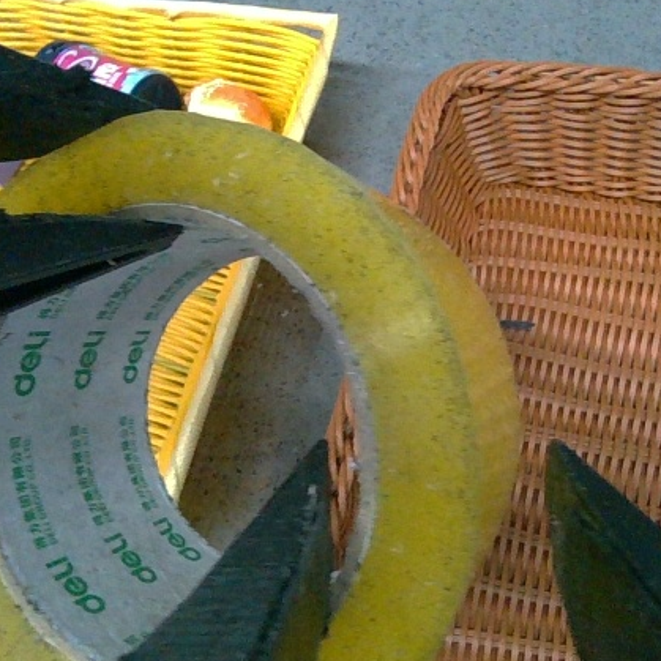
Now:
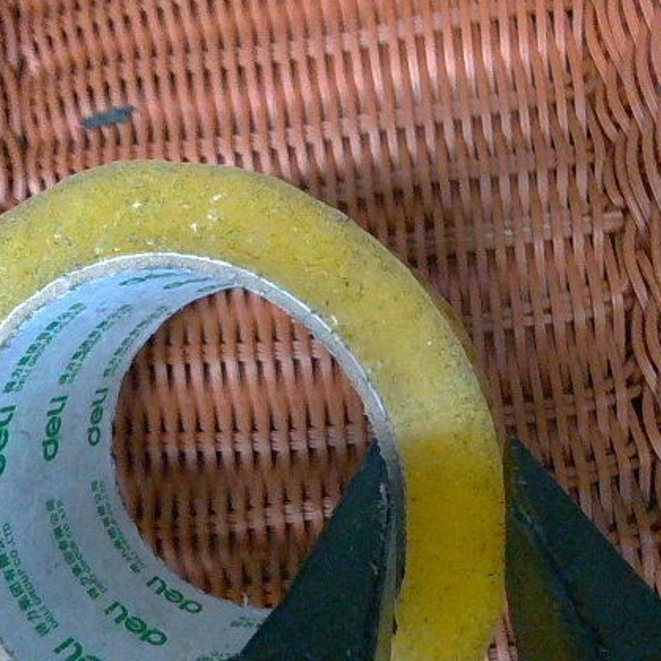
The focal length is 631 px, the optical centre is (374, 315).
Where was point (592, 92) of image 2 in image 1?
out of view
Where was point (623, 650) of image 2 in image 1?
on the gripper
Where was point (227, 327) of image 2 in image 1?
hidden
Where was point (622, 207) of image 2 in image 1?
out of view
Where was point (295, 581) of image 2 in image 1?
on the gripper
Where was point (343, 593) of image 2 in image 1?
on the gripper
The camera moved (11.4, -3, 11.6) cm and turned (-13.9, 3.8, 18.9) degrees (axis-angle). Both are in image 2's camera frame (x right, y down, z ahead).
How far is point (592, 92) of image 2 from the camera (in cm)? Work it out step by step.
Same point in image 1: out of view, so can't triangulate
Depth ≈ 17.0 cm
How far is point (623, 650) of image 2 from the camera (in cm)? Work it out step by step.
Same point in image 1: it moves with the camera, so can't triangulate
Depth ≈ 6.1 cm
